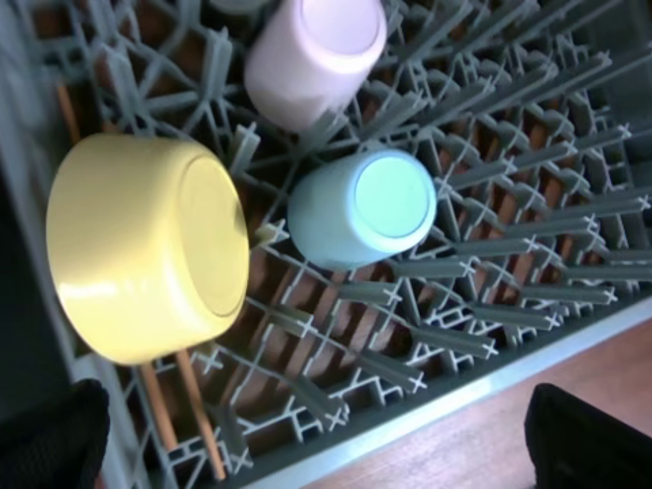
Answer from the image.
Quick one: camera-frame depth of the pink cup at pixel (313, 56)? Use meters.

roughly 0.239m

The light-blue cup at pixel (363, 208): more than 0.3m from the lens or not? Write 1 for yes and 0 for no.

0

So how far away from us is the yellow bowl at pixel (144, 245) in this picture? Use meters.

roughly 0.173m

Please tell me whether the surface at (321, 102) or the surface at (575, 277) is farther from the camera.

the surface at (575, 277)

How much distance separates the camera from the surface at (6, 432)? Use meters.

roughly 0.067m

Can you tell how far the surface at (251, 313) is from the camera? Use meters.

roughly 0.320m

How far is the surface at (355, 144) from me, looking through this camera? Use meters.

roughly 0.337m

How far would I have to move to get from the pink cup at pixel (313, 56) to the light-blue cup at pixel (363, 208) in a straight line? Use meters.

roughly 0.088m

